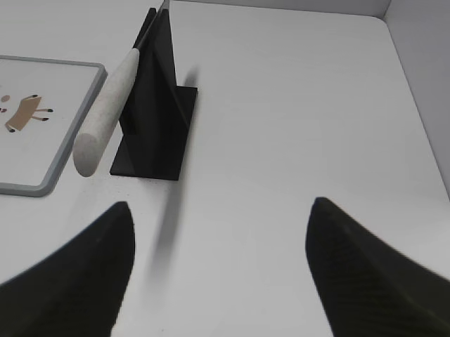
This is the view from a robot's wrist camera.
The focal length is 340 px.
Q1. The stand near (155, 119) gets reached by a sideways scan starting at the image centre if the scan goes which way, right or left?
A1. left

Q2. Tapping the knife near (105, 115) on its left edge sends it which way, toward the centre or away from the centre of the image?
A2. toward the centre

